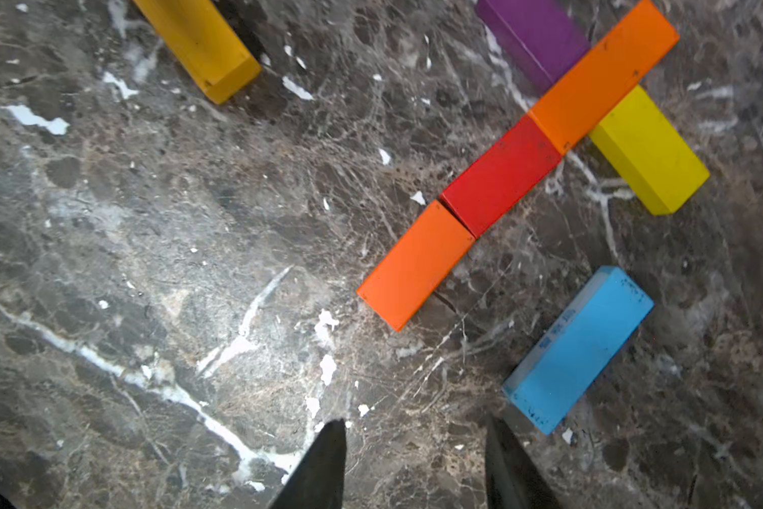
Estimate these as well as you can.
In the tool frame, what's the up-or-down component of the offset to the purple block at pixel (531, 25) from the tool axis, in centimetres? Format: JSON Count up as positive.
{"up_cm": 10.3}
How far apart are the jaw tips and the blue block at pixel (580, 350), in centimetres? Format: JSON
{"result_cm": 12.1}
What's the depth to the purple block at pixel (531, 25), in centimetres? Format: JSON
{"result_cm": 17.8}
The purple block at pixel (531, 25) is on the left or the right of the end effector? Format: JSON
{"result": "right"}
